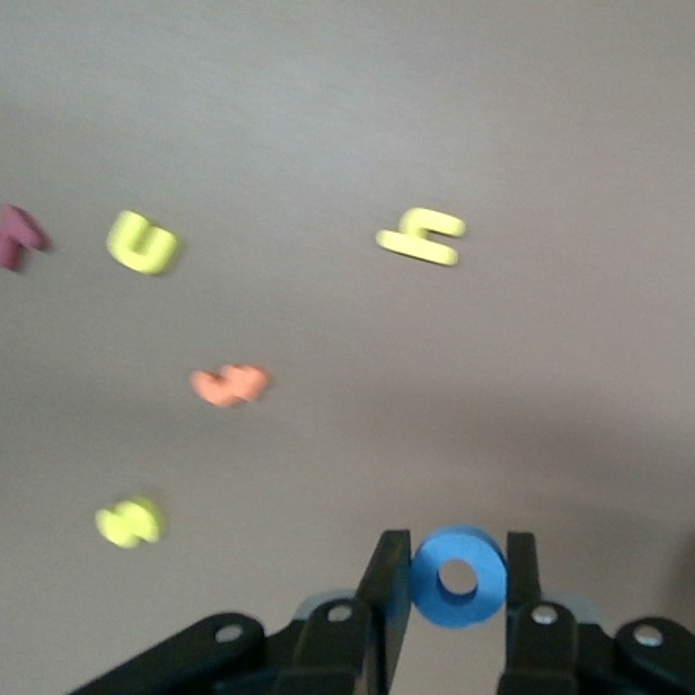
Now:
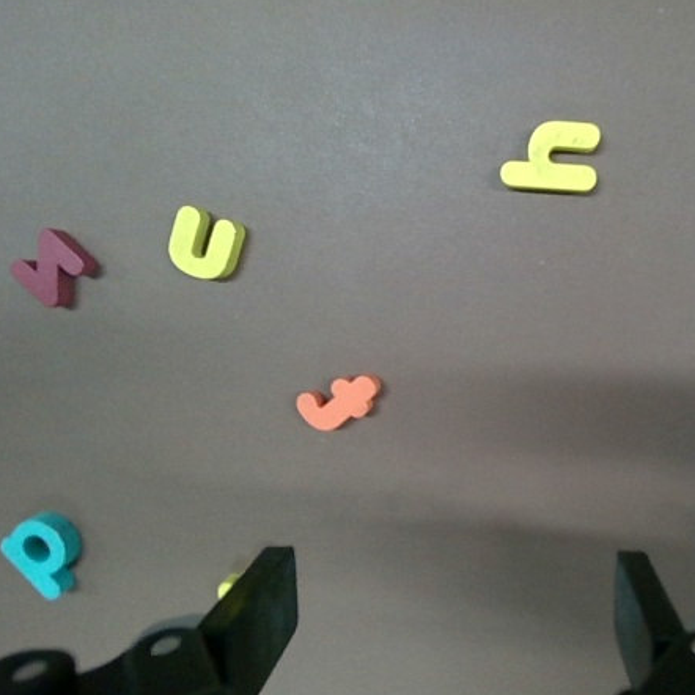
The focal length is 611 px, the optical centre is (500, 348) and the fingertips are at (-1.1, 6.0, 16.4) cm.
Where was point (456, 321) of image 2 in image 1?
[334, 338]
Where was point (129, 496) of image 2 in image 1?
[37, 428]
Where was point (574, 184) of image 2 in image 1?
[435, 257]
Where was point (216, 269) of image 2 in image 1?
[148, 265]
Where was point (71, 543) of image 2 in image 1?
out of view
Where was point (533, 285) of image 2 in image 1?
[396, 322]
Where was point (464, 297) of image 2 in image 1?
[343, 322]
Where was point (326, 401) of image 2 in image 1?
[217, 379]
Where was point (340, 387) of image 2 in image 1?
[230, 371]
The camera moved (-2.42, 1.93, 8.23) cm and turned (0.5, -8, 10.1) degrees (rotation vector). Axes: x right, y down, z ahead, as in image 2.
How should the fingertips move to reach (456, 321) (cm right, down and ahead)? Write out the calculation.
In image 1: (334, 338)
Lens distortion: small
With the camera's turn undone = (334, 338) rotated by (-0.5, 8, -10.1) degrees = (424, 365)
Disparity in y = 365 - 321 = 44 px
Pixels from centre = 365 - 348 = 17 px
Depth = (focal length * move down - pixels from centre * move ahead) / disparity = (611 * 1.93 - 17 * 8.23) / 44 = (1179.23 - 139.91) / 44 = 1039.32 / 44 = 23.6 cm
Right of the camera = (x - centre x) * depth / focal length = (456 - 500) * 23.6 / 611 = -1.7 cm
Down from the camera = (y - centre y) * depth / focal length = (321 - 348) * 23.6 / 611 = -1.0 cm
From the fingertips = (right, down, depth) - fingertips = (-1.7, -1.0, 23.6) - (-1.1, 6.0, 16.4) = (-0.6, -7.0, 7.2) cm
Would the fingertips close on that exact spot? no
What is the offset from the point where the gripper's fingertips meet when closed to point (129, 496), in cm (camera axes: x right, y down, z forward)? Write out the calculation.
In image 1: (37, 428)
Lens distortion: small
With the camera's turn undone = (37, 428) rotated by (-0.5, 8, -10.1) degrees = (177, 492)
Disparity in x = 177 - 129 = 48 px
Pixels from centre = 177 - 500 = -323 px
Depth = (focal length * move right - pixels from centre * move ahead) / disparity = (611 * (-2.42) - (-323) * 8.23) / 48 = (-1478.62 - (-2658.29)) / 48 = 1179.67 / 48 = 24.6 cm
Right of the camera: about -15.1 cm
Down from the camera: about 6.0 cm
From the fingertips = (right, down, depth) - fingertips = (-15.1, 6.0, 24.6) - (-1.1, 6.0, 16.4) = (-14.0, 0.0, 8.2) cm
Would the fingertips close on that exact spot? no
